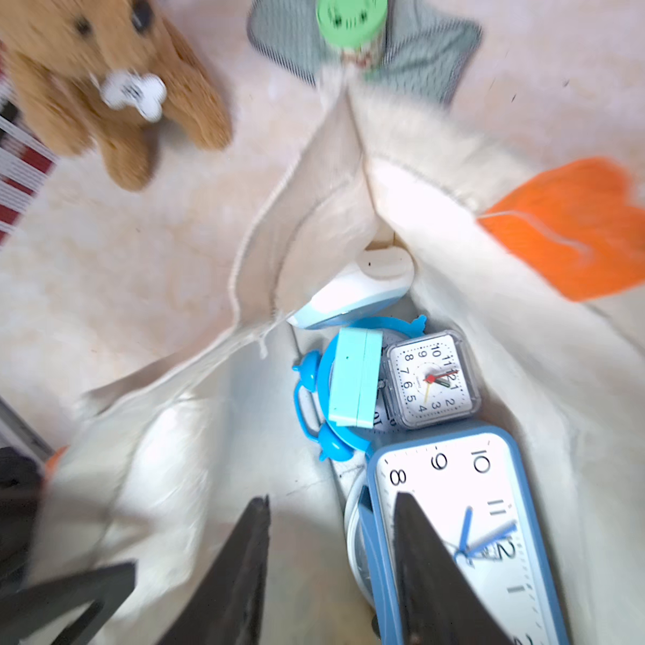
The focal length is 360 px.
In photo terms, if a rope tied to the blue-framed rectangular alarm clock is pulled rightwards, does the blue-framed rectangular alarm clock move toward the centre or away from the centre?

away from the centre

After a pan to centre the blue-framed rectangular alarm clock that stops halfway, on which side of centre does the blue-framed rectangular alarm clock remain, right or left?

right

